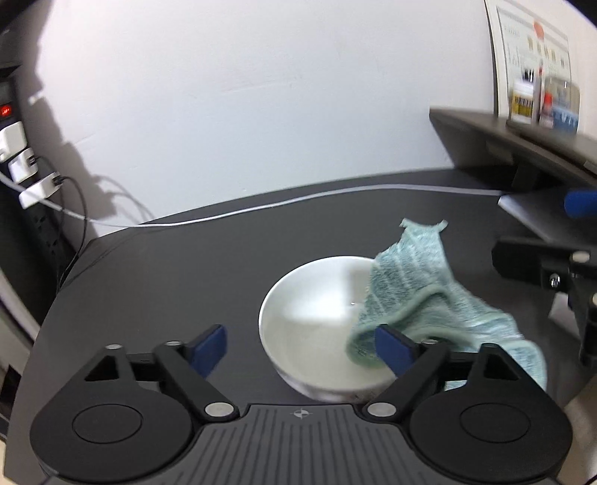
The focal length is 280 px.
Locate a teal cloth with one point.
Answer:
(414, 295)

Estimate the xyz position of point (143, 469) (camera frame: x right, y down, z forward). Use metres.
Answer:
(-0.031, 0.041, 0.035)

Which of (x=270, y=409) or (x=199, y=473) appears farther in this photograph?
(x=270, y=409)

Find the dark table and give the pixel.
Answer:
(168, 284)

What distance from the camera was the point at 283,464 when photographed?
0.043 meters

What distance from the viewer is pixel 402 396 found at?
62mm

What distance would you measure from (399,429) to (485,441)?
21 mm

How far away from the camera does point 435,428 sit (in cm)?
4.8

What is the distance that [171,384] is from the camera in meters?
0.071

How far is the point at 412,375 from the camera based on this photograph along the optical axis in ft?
0.237

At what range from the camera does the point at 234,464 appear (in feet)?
0.137

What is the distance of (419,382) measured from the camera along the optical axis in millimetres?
68

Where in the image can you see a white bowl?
[313, 328]

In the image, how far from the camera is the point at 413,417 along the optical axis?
5.3 cm

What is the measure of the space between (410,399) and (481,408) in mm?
20

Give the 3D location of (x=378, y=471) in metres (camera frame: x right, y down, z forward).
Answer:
(0.014, 0.039, 0.039)

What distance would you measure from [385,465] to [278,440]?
0.022 meters

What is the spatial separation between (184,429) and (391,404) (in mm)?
49

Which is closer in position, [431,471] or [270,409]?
[431,471]
